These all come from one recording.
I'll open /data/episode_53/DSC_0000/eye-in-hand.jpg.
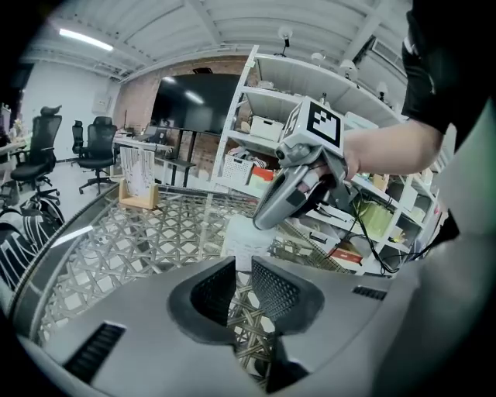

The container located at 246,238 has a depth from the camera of 6 inches.
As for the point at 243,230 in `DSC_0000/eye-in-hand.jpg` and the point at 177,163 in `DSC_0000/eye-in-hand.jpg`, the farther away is the point at 177,163 in `DSC_0000/eye-in-hand.jpg`.
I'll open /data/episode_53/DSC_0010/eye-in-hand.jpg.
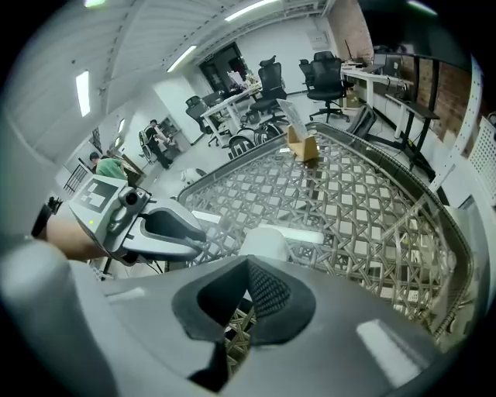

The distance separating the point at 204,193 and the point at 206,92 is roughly 215 inches.
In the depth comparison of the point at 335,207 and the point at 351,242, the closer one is the point at 351,242.
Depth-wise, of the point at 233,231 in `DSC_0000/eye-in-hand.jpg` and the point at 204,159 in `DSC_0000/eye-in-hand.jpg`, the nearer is the point at 233,231 in `DSC_0000/eye-in-hand.jpg`.
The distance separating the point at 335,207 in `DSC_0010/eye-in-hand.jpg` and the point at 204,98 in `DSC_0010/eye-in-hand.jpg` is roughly 100 inches.
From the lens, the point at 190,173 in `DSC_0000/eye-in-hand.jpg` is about 72 inches away.
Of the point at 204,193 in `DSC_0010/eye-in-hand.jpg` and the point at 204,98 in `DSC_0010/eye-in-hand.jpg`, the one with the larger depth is the point at 204,98 in `DSC_0010/eye-in-hand.jpg`.
